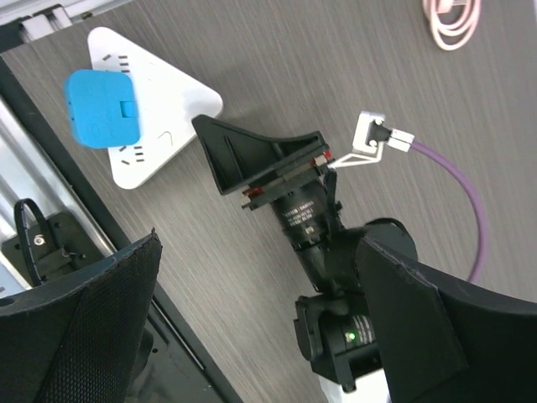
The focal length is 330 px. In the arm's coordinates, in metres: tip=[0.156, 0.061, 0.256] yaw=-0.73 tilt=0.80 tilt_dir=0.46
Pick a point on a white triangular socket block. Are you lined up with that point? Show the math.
White triangular socket block: at (170, 98)
Spot straight below the gripper: (188, 189)
Offset right in the image ≈ -0.019 m
Offset up in the image ≈ 0.093 m
Image right, in the arm's axes = (cos(yaw), sin(yaw)) = (cos(-0.73), sin(-0.73)) = (0.745, -0.667)
Image up, in the arm's axes = (-sin(yaw), cos(yaw)) = (0.667, 0.745)
Move = offset right * image right + offset up * image up = -0.019 * (0.745, -0.667) + 0.093 * (0.667, 0.745) = (0.048, 0.082) m
New position = tip + move = (0.156, 0.061) + (0.048, 0.082) = (0.204, 0.143) m
Distance to move = sqrt(0.048^2 + 0.082^2) = 0.095 m
Lined up (within 0.02 m)? 0.095 >= 0.02, so no
